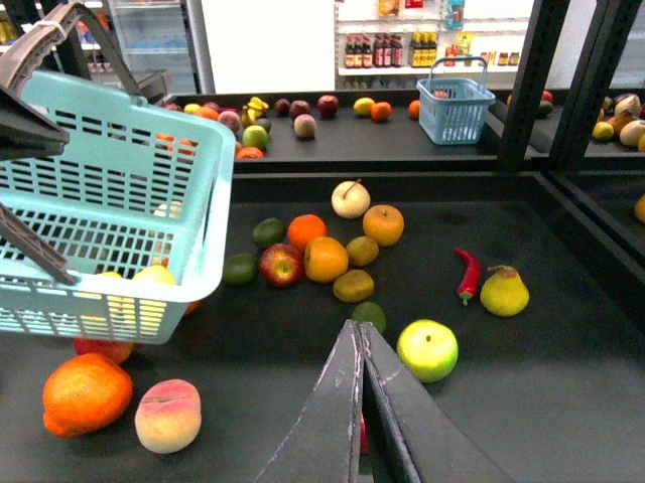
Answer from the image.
the yellow-green apple at (x=425, y=348) distance to camera	54.2 centimeters
the point at (x=262, y=111) or the point at (x=336, y=430) nearer camera	The point at (x=336, y=430)
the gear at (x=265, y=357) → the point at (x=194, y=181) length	Not found
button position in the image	Can't see any button
d(the point at (x=343, y=226), the shelf at (x=585, y=393))	53.7 centimeters
